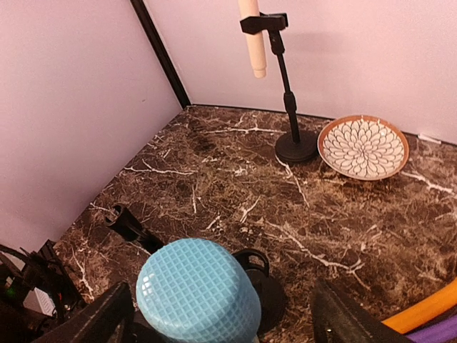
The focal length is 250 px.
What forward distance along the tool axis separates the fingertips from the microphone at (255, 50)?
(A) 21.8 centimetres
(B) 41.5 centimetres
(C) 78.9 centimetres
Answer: (B) 41.5 centimetres
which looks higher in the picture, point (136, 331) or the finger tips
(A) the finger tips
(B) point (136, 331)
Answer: (A) the finger tips
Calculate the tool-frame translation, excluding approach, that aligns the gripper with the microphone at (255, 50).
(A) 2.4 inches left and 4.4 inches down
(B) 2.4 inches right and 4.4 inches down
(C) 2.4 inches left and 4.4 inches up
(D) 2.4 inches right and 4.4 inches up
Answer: (D) 2.4 inches right and 4.4 inches up
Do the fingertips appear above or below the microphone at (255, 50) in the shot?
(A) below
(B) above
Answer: (A) below
